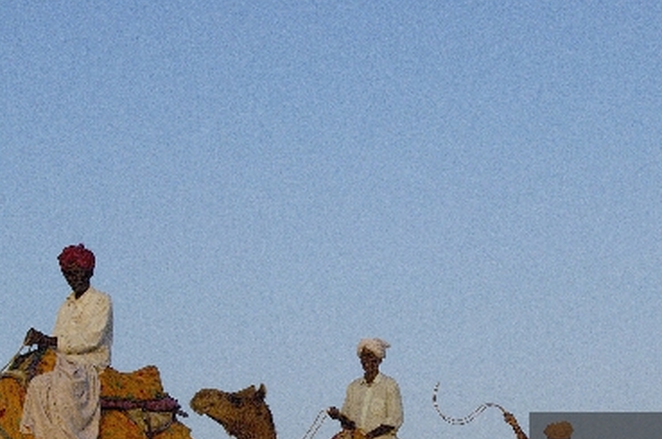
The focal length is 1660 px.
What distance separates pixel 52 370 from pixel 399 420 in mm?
3598

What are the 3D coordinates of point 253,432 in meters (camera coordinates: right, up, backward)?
(-0.74, -2.05, -15.92)

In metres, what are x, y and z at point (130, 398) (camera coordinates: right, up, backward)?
(-1.83, -1.65, -15.24)

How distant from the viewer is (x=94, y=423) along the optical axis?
48.3ft

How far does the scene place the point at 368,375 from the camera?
16.7 meters

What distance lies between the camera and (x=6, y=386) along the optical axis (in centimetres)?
1482

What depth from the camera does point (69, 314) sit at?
50.1 ft

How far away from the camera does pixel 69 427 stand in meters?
14.5

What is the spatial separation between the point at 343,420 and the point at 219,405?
1.37 m

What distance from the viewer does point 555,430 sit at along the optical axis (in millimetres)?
18146

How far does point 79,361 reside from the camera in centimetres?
1498

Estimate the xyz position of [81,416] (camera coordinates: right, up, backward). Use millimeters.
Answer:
(-2172, -1729, -14590)

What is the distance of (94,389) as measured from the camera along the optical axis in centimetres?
1485

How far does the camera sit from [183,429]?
1577cm
